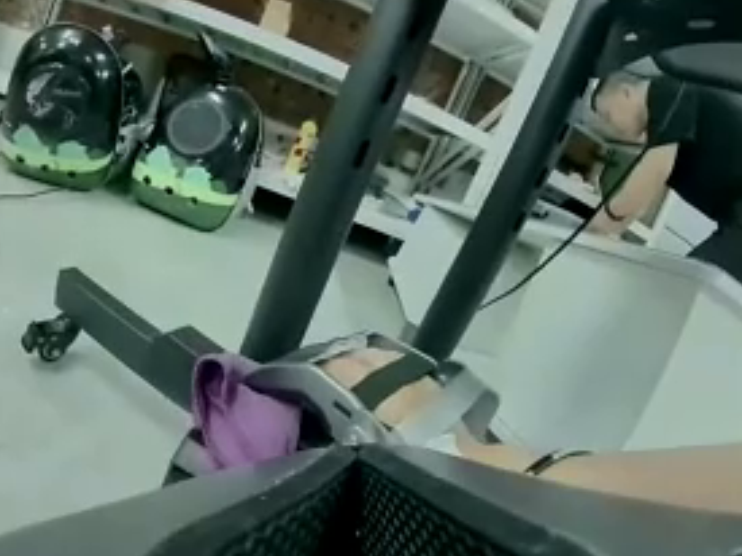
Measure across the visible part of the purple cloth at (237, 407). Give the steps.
True size ≈ 5.6 cm
Opposite edges: (198, 420), (275, 396)
Size in the image = √((275 − 198)² + (420 − 396)²) = 81 px
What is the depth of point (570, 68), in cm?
36.5
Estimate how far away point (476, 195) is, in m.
1.491
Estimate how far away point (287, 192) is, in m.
1.389
